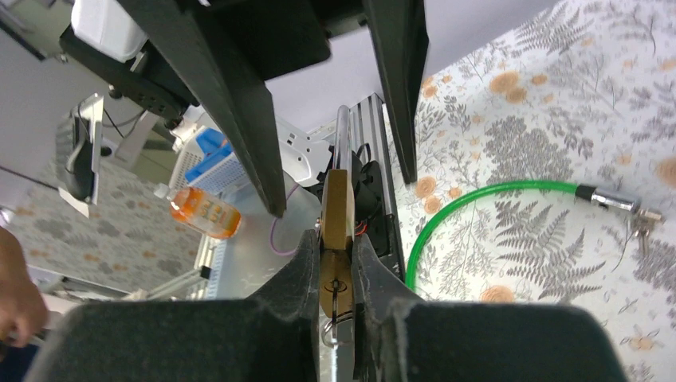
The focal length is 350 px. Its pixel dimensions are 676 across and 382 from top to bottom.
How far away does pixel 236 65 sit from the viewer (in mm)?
152

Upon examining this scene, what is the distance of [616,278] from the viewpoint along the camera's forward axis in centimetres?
35.2

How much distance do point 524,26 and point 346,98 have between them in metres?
0.38

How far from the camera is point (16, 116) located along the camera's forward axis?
178.8 centimetres

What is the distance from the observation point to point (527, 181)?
45.3cm

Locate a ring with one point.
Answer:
(334, 305)

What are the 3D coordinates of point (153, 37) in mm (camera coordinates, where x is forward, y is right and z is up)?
(122, -67, 57)

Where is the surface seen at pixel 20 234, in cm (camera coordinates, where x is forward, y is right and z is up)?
(165.8, -156.1, -19.2)

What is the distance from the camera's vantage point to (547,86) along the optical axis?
51.6 cm

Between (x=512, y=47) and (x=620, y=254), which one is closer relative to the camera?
(x=620, y=254)

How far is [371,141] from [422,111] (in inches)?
4.64

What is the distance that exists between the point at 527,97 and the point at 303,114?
49.2 cm

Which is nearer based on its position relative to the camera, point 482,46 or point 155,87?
point 155,87

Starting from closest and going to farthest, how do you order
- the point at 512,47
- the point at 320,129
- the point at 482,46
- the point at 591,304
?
the point at 591,304 → the point at 512,47 → the point at 482,46 → the point at 320,129

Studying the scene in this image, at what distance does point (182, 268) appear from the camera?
2.20 m

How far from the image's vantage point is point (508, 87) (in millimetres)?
562

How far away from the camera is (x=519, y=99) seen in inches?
21.14

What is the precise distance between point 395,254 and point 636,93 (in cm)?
37.9
